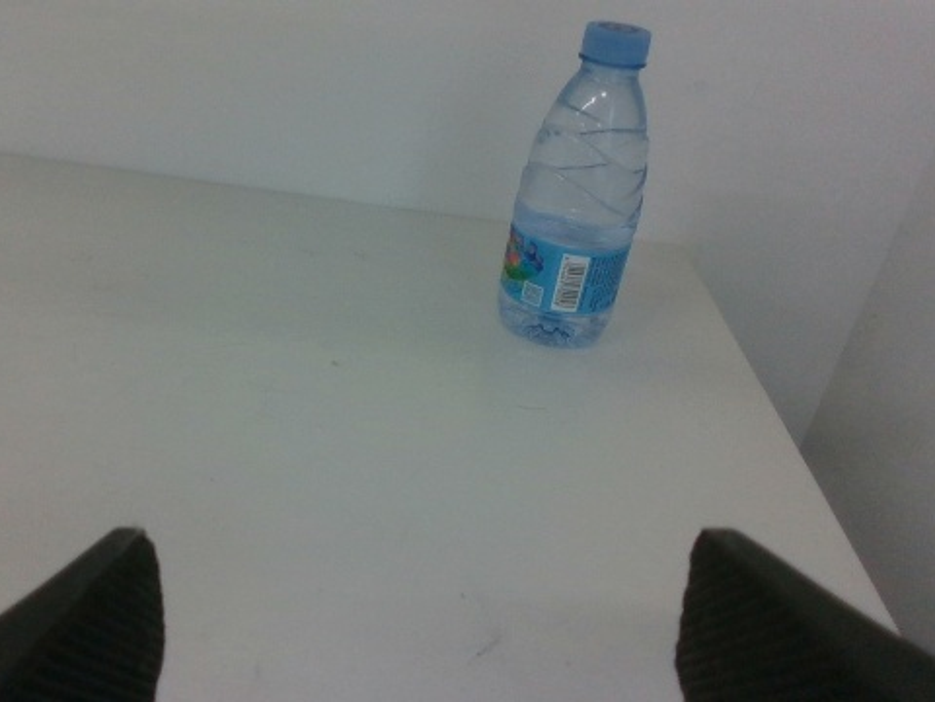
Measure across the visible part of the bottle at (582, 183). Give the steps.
True size ≈ 6.1 cm
Edges: (527, 167), (641, 200)
Size in pixels = √((641 − 527)² + (200 − 167)²) = 119 px
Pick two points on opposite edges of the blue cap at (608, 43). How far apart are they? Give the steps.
True size ≈ 3.1 cm
Edges: (583, 38), (648, 51)
Size in pixels = √((648 − 583)² + (51 − 38)²) = 66 px
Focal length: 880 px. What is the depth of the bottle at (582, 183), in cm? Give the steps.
Depth = focal length × true size / size in pixels = 880 × 6.1 / 119 = 45.1 cm
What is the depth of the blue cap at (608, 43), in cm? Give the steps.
Depth = focal length × true size / size in pixels = 880 × 3.1 / 66 = 41.3 cm
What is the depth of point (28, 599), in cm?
9.3
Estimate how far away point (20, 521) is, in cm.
32.9
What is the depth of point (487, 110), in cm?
59.7
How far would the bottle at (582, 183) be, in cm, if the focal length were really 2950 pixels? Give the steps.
Depth = focal length × true size / size in pixels = 2950 × 6.1 / 119 = 151.2 cm
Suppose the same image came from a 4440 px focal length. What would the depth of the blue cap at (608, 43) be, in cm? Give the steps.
Depth = focal length × true size / size in pixels = 4440 × 3.1 / 66 = 208.5 cm
